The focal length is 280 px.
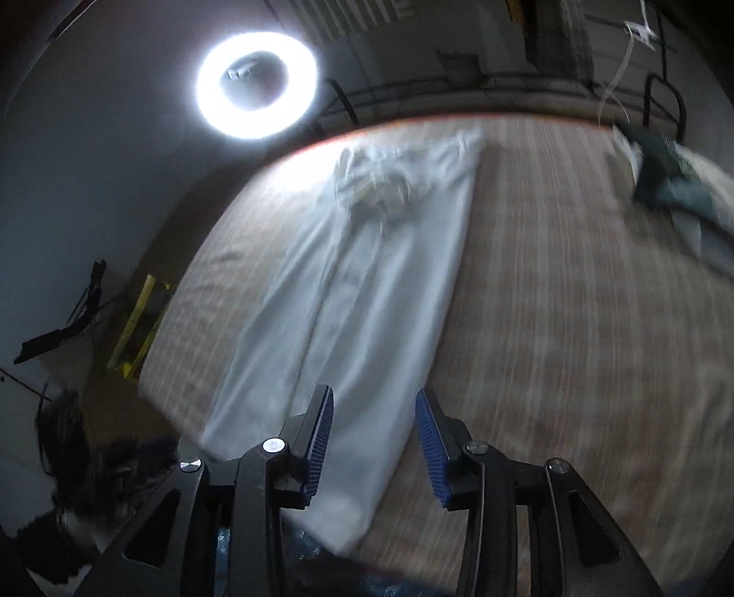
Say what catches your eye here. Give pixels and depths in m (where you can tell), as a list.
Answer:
- bedcover (574, 299): 0.192 m
- ring light (257, 85)

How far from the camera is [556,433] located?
156 mm

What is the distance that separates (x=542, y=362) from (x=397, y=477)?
13.8 cm

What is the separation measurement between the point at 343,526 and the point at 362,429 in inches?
3.32

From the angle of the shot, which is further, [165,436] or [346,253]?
[346,253]

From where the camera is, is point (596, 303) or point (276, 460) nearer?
point (276, 460)

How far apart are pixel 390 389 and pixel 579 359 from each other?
151 mm

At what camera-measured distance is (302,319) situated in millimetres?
293

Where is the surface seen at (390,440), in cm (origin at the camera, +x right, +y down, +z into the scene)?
(1.5, 9.2, 19.9)

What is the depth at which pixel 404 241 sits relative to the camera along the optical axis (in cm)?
28.7

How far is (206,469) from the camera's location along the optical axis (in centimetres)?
6.4

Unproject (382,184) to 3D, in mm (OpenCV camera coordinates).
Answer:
(17, -174, 350)

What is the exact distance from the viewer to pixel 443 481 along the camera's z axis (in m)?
0.066

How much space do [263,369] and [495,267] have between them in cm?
25.0

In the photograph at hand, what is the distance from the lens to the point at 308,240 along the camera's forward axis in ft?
1.163

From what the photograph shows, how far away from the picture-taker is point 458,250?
25.1cm

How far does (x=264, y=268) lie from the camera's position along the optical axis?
38.2 centimetres
